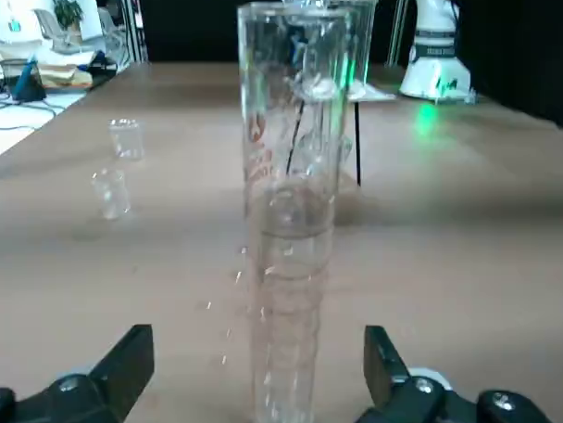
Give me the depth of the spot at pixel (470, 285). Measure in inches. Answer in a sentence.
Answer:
The distance from the camera to the spot at pixel (470, 285) is 14.2 in.
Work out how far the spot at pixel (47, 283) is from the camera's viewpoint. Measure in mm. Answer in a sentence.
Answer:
The spot at pixel (47, 283) is at a depth of 345 mm.
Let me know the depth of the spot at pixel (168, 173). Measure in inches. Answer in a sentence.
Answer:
Along the camera's viewing axis, the spot at pixel (168, 173) is 22.5 in out.
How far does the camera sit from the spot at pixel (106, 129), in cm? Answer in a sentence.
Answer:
The distance from the camera to the spot at pixel (106, 129) is 75.8 cm.
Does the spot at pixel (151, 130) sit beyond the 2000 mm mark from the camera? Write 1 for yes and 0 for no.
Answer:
0
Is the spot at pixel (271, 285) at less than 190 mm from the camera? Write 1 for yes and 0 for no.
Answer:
1
